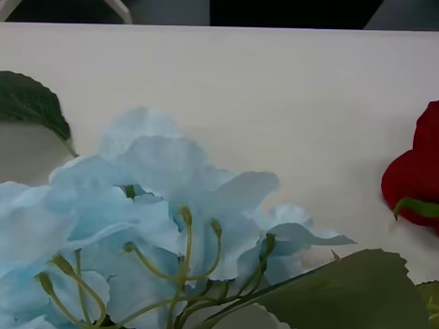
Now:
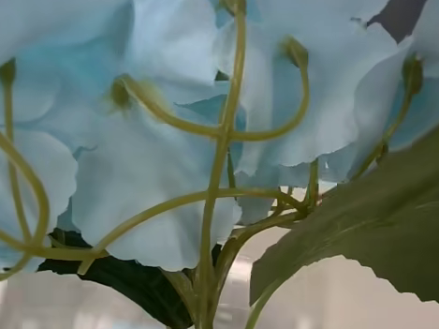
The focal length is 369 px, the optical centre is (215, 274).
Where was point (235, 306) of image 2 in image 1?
out of view
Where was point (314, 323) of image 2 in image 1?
out of view
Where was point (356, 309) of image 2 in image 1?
out of view
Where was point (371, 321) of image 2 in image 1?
out of view
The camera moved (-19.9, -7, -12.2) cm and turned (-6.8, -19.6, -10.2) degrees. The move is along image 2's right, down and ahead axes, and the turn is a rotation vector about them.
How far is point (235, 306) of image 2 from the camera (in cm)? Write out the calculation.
Same point in image 1: out of view, so can't triangulate
Estimated depth ≈ 36.9 cm
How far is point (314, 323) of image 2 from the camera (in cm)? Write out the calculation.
Same point in image 1: out of view, so can't triangulate
Estimated depth ≈ 36.2 cm
